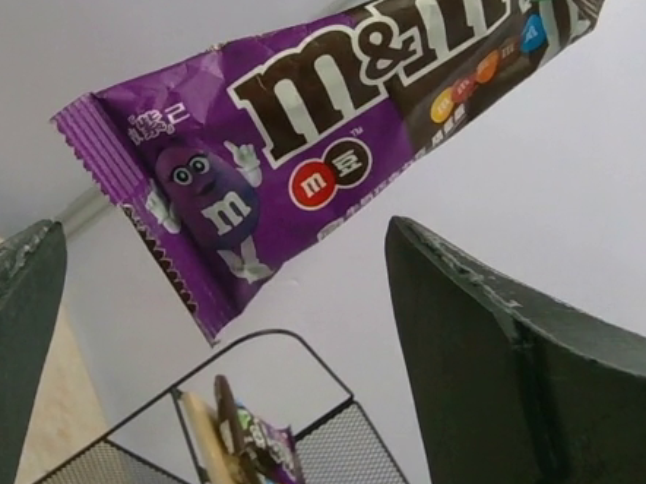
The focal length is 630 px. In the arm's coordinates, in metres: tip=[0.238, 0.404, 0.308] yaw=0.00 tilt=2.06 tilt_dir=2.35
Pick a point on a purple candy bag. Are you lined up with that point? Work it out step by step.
Purple candy bag: at (240, 146)
Spot straight below the gripper: (226, 237)
Offset right in the picture ≈ -0.014 m (as if seen from straight overhead; perspective puts the point's pixel right of the landing spot)
Offset up in the picture ≈ -0.023 m (as if seen from straight overhead; perspective puts the point's pixel above the landing spot)
Picture right, in the arm's axes = (cos(yaw), sin(yaw)) = (cos(0.00), sin(0.00)) = (1.000, 0.000)
Picture up, in the arm's axes = (-sin(yaw), cos(yaw)) = (0.000, 1.000)
Move = offset right · picture right + offset up · picture up = -0.014 · (1.000, 0.000) + (-0.023) · (0.000, 1.000) = (-0.014, -0.023) m
Target = tip + move = (0.238, 0.404) + (-0.014, -0.023) = (0.224, 0.381) m
Distance to move = √((-0.014)² + (-0.023)²) = 0.027 m
Lined up (within 0.02 m)? 0.027 ≥ 0.02, so no
